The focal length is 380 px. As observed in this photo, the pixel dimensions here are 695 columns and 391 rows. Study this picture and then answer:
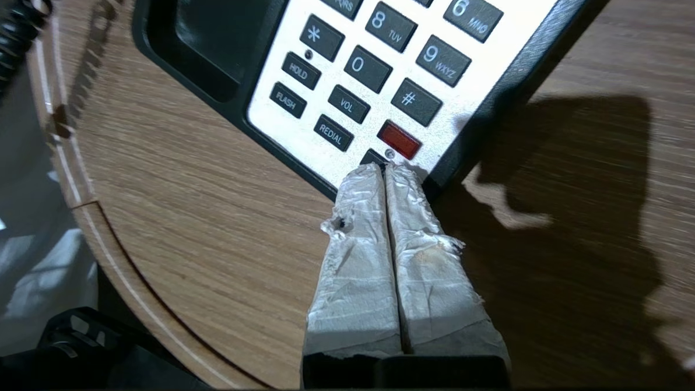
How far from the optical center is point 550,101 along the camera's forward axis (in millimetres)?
135

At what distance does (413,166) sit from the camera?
12.3 centimetres

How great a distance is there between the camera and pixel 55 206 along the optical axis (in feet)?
1.81

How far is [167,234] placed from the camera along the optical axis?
0.703ft

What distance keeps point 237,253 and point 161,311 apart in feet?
0.24

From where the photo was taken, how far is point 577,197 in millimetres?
138

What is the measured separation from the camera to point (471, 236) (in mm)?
155

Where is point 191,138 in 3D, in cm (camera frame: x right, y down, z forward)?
(-8.0, -2.9, 19.2)

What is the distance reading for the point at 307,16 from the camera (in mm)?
119

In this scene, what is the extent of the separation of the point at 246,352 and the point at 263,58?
0.525 feet

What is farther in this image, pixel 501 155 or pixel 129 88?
pixel 129 88

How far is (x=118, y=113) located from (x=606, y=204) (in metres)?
0.24

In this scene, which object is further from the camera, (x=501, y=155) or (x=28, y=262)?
(x=28, y=262)

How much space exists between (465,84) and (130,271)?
223 millimetres

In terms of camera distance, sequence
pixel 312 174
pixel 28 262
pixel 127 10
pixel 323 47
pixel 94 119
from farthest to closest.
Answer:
pixel 28 262 > pixel 94 119 > pixel 127 10 > pixel 312 174 > pixel 323 47

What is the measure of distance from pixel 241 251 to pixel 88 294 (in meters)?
0.52

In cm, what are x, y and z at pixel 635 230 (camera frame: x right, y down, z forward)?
(10.4, 1.3, 13.3)

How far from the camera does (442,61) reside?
10.8cm

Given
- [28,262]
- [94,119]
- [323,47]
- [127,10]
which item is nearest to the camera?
[323,47]

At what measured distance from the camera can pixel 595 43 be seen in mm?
126

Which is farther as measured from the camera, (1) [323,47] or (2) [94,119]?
(2) [94,119]

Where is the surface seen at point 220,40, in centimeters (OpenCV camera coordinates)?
(-5.1, -6.2, 14.9)

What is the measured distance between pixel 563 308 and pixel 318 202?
4.39 inches
